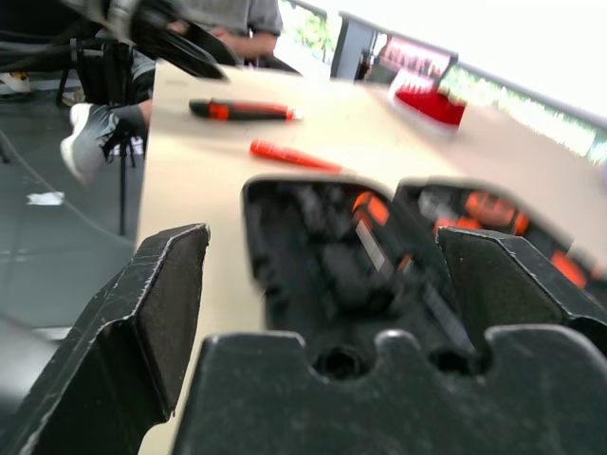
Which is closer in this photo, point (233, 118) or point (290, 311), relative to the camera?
point (290, 311)

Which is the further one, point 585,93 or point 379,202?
point 585,93

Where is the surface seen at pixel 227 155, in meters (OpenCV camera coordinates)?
(-0.077, -0.075, 0.403)

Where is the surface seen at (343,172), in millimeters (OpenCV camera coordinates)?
(51, -61, 428)

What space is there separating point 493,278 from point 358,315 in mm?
173

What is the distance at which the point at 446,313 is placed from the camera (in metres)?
0.245

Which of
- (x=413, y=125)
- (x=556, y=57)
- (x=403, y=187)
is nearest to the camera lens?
(x=403, y=187)

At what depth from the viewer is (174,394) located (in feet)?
0.227

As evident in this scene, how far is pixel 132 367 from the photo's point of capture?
0.198 ft

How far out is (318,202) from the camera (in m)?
0.327

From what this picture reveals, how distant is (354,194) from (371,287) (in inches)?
4.74

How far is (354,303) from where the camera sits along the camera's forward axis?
0.243 meters

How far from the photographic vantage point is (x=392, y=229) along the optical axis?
1.008ft

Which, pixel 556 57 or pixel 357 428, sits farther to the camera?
pixel 556 57

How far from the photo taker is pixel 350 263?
26.5 cm

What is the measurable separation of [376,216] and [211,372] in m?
0.285

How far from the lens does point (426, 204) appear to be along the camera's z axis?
35.5 centimetres

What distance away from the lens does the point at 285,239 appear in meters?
0.298

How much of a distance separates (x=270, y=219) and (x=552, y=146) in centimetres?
64.2

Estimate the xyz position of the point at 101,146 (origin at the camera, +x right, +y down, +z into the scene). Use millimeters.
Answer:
(-490, -197, 924)

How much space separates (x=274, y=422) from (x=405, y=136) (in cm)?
58.2

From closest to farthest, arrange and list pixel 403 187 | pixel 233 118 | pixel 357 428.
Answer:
pixel 357 428 < pixel 403 187 < pixel 233 118

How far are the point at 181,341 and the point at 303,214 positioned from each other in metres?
0.240
